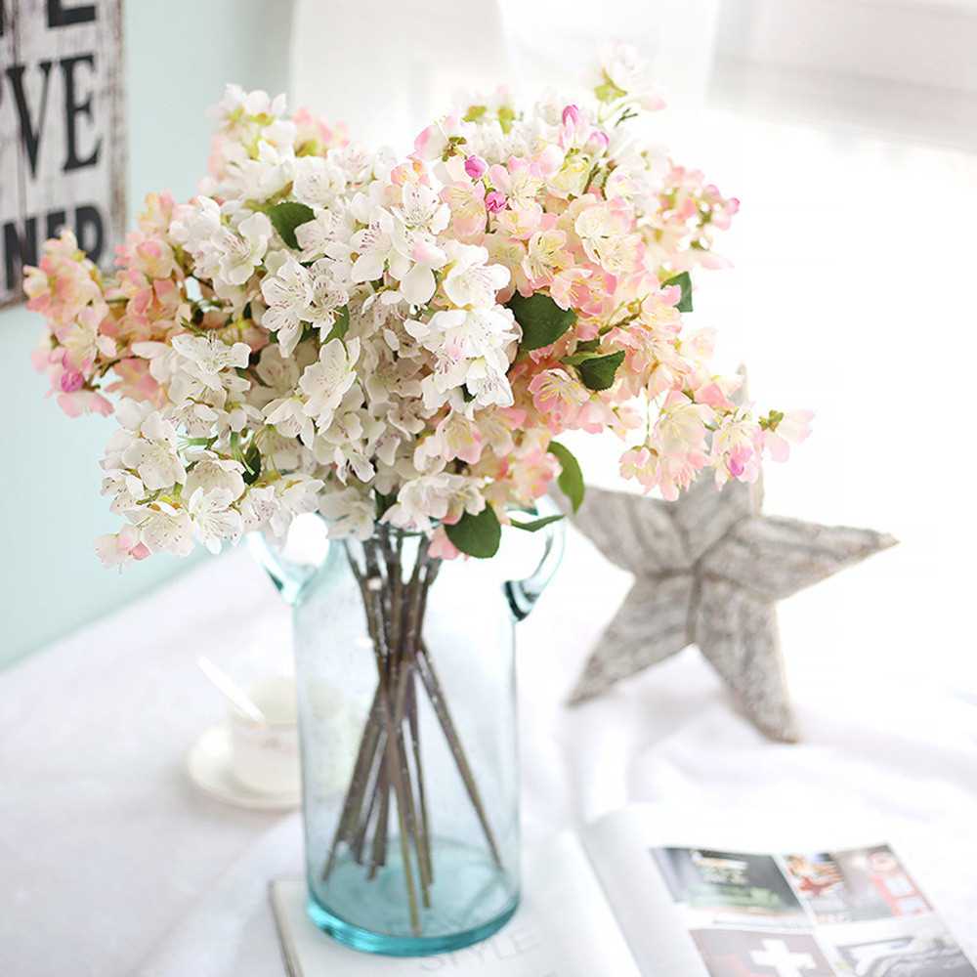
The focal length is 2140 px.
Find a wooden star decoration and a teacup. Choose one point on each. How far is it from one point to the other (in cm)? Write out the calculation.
Wooden star decoration: pixel (711, 586), depth ≈ 148.2 cm
Teacup: pixel (267, 739), depth ≈ 137.3 cm
Difference across the image ≈ 31.1 cm
Depth difference = 148.2 − 137.3 = 10.9 cm
Distance = √(difference across the image² + depth difference²) = √(31.1² + 10.9²) = 33.0 cm
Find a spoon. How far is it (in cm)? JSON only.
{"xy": [232, 691], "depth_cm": 138.4}
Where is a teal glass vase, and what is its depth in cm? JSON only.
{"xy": [410, 732], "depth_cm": 121.4}
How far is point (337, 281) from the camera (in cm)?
103.0
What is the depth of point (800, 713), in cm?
149.0
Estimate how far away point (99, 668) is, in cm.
155.7
